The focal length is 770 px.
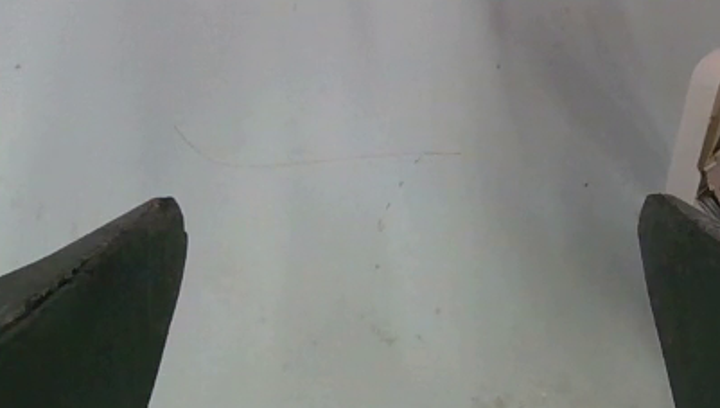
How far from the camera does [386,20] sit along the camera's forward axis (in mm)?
479

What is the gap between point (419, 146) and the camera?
446 mm

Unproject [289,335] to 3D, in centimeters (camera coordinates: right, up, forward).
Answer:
(-3.4, -6.4, 39.7)

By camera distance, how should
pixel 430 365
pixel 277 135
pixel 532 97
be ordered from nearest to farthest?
pixel 430 365 → pixel 277 135 → pixel 532 97

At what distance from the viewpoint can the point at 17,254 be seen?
0.40 meters

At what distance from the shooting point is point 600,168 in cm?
45.3

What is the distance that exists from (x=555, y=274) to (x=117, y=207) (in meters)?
0.24

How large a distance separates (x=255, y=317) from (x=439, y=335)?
0.09m

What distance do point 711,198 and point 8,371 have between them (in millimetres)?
394

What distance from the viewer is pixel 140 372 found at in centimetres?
13.2

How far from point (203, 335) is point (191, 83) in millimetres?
144

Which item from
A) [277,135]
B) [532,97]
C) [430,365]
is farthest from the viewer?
[532,97]

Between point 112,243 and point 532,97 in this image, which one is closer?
point 112,243

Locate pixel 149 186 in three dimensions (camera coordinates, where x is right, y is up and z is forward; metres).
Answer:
(-0.110, 0.011, 0.420)

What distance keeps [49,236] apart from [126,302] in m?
0.31

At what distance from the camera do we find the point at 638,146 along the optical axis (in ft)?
1.51

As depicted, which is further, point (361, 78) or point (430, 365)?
point (361, 78)

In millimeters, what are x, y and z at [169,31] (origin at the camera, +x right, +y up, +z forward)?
(-112, 103, 459)

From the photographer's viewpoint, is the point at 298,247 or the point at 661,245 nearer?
the point at 661,245

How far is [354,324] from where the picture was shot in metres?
0.40

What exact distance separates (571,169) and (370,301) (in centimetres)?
14.5

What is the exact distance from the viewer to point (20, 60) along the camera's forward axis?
0.44 metres

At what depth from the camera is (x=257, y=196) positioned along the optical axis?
0.42 meters
